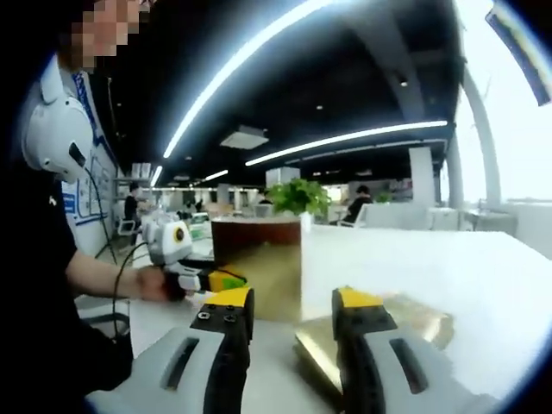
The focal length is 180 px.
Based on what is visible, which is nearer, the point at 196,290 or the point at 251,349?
the point at 251,349

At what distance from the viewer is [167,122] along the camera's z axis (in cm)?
291.4

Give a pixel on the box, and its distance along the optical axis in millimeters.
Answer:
[259,272], 230 millimeters

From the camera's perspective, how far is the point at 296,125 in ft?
12.357

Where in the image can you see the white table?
[448, 259]

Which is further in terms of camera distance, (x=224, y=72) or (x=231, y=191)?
(x=231, y=191)

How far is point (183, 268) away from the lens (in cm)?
23.3

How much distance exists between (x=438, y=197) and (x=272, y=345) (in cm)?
593.9

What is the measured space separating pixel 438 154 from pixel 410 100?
2793mm

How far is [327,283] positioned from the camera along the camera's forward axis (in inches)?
14.57

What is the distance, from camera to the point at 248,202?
4952 millimetres

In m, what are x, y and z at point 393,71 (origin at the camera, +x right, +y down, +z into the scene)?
(1.553, -2.053, 1.847)

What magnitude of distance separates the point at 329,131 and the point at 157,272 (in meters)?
4.411

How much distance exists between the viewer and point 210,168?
5.340 m

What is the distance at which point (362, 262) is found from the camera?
0.486 m

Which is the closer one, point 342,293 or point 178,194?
point 342,293

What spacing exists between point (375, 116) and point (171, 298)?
4184mm

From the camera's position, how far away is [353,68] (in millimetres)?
2002

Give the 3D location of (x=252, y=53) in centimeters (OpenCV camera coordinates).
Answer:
(-40.5, -163.4, 139.0)
